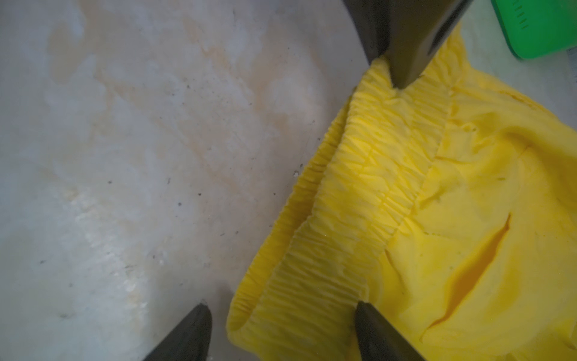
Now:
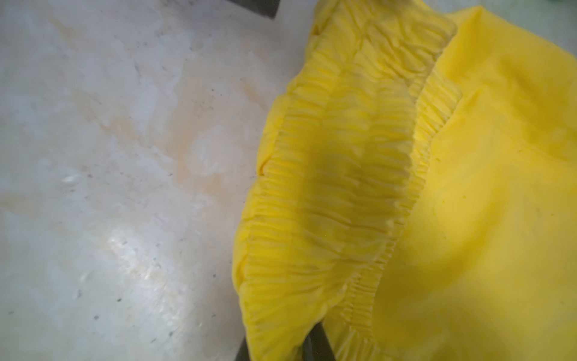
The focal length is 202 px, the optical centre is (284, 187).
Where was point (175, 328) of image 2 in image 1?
[240, 228]
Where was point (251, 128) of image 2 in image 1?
[313, 86]
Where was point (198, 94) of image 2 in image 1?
[277, 47]
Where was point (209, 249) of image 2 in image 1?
[273, 171]
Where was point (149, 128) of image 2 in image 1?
[238, 63]
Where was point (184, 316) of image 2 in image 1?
[248, 220]
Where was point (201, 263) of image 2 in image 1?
[265, 180]
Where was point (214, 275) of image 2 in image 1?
[274, 193]
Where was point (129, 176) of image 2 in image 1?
[218, 96]
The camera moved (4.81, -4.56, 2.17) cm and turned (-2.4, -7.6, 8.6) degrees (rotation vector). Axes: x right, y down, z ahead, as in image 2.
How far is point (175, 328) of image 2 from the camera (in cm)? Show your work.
Match in image 1: (240, 228)
Lens distortion: small, but non-square pixels can throw off triangulation
Depth ≈ 10.1 cm
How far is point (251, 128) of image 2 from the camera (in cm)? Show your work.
Match in image 1: (313, 86)
Lens distortion: small, but non-square pixels can throw off triangulation
Depth ≈ 11.8 cm
